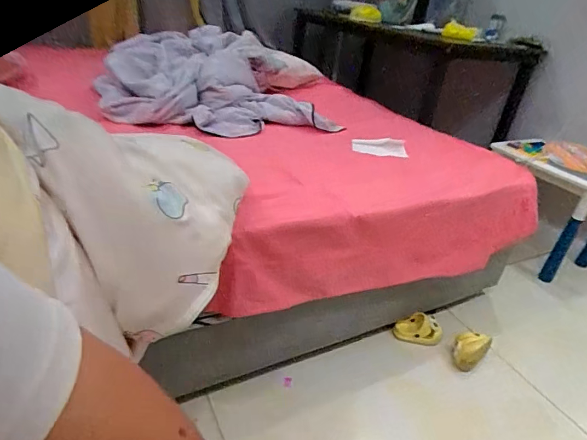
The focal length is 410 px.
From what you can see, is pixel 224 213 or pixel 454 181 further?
pixel 454 181

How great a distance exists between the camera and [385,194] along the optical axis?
1.158 metres

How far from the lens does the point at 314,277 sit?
2.922ft

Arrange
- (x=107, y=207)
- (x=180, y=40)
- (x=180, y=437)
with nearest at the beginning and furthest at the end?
(x=180, y=437)
(x=107, y=207)
(x=180, y=40)

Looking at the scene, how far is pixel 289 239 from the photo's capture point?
801mm

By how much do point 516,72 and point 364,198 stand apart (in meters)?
1.208

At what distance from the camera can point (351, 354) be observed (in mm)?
1109

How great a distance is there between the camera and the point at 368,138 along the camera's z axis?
1.276 meters

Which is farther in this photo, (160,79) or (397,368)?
(160,79)

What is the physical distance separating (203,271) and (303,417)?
52.2cm

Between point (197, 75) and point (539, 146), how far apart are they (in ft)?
4.300

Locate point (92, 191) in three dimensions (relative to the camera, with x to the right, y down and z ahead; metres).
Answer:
(-0.281, -0.039, 0.575)

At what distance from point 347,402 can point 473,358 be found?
37.7 cm

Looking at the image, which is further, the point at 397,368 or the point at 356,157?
the point at 356,157

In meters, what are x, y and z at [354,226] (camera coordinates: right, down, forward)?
(0.127, 0.014, 0.864)

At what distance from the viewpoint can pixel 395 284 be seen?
3.344ft

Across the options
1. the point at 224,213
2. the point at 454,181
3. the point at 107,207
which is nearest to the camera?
the point at 107,207

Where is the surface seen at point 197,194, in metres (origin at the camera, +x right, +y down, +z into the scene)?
(-0.157, -0.042, 0.671)

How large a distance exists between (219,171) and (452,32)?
1274 mm

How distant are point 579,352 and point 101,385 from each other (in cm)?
139.0

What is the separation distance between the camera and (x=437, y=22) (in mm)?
2125

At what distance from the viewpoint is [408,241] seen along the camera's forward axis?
991mm

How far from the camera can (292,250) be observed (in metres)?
0.820
